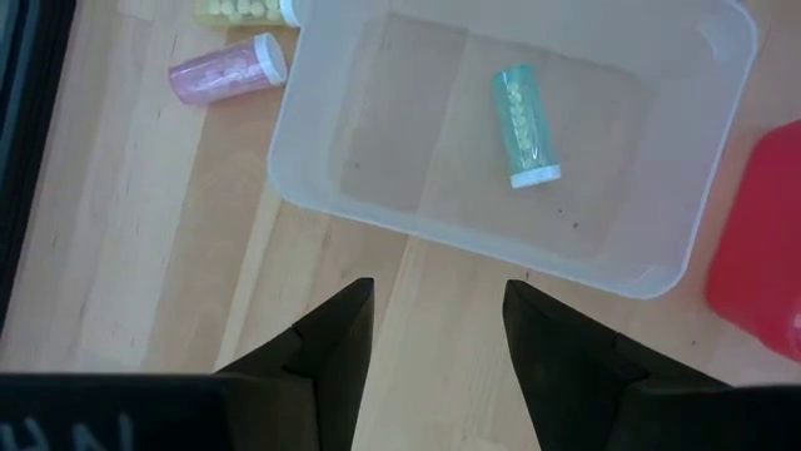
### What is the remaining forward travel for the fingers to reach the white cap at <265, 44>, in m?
0.149 m from the fingertips.

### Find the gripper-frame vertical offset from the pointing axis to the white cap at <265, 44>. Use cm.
Go 7.6 cm up.

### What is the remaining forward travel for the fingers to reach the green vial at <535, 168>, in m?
0.110 m from the fingertips.

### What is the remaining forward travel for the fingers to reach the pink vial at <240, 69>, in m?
0.148 m from the fingertips.

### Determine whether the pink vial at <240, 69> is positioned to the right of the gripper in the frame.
no

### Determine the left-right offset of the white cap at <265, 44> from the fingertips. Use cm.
Maybe 8.7 cm left.

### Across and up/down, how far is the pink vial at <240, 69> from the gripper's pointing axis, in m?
It's 0.103 m left and 0.063 m up.

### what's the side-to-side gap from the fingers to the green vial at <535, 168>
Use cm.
From here, 5.7 cm right.

